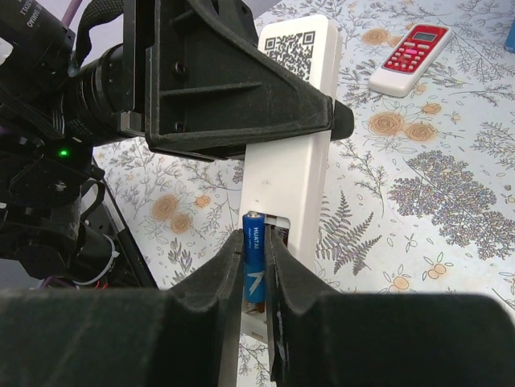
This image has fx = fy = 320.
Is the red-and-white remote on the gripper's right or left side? Right.
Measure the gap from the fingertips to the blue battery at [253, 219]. 1.4 cm.
